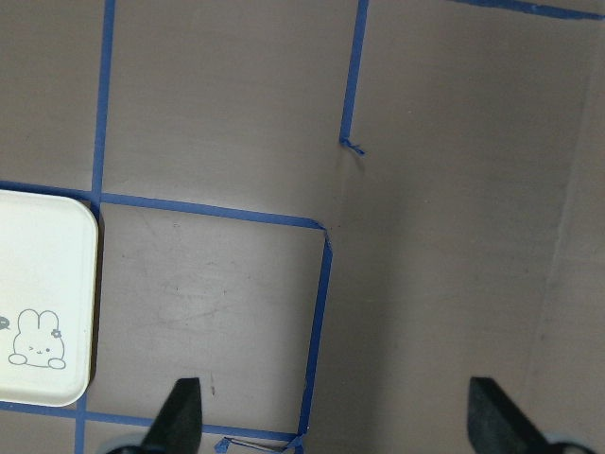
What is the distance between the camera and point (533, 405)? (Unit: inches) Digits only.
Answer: 19.2
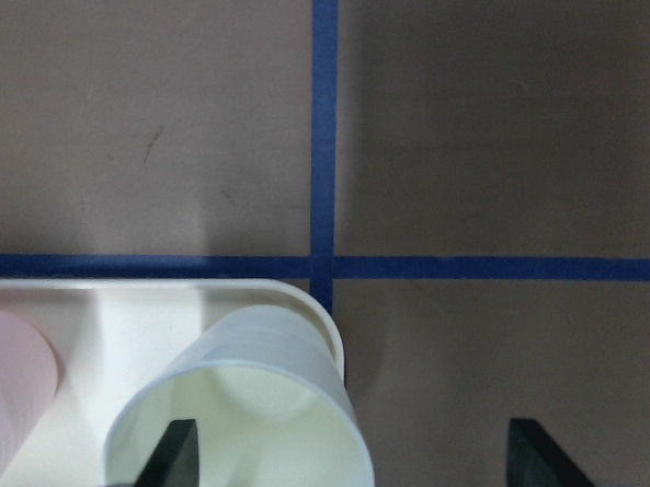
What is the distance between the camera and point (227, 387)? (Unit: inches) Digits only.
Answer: 8.9
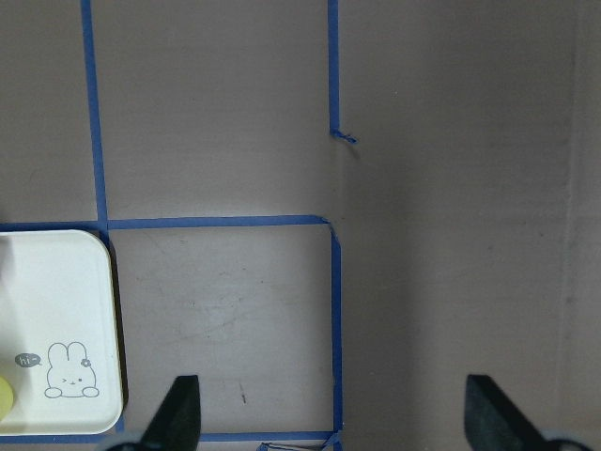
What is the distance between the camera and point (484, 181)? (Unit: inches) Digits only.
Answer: 17.5
